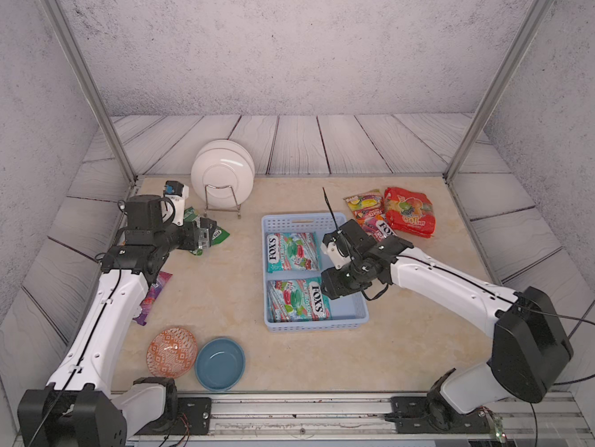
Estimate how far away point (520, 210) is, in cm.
92.8
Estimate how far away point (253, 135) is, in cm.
113.0
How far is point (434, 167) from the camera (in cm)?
125.2
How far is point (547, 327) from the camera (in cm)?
44.7
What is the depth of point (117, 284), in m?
0.508
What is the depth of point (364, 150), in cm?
118.6
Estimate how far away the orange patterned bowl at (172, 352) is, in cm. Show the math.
Edges: (154, 334), (189, 370)
Real span ≈ 12.0 cm
Apparent span = √((189 - 154)² + (370 - 334)²) = 50 px
Focal length ≈ 340 px
Depth = focal length × real span / apparent span = 340 × 12.0 / 50 = 81.6 cm
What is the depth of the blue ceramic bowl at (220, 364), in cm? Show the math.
Edges: (195, 364), (245, 364)
Real span ≈ 11.7 cm
Apparent span = 245 - 195 = 50 px
Depth = focal length × real span / apparent span = 340 × 11.7 / 50 = 79.6 cm
